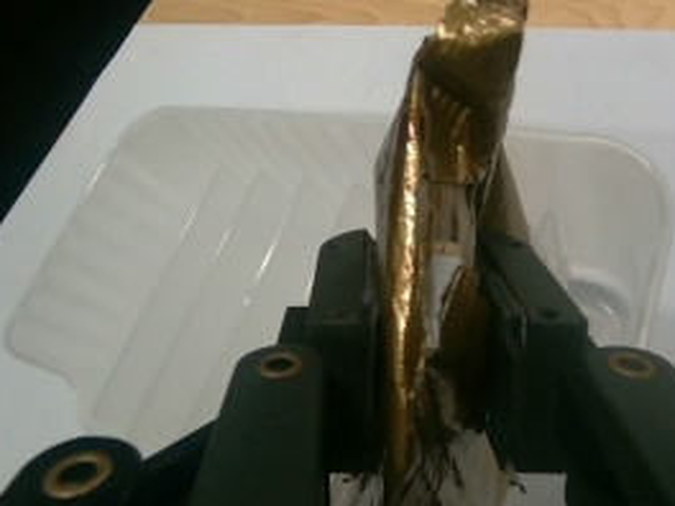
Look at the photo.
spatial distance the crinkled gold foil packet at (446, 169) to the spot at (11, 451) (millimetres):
362
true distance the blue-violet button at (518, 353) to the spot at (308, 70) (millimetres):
not in frame
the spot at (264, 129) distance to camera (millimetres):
238
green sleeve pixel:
not visible
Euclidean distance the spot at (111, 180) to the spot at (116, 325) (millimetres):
70
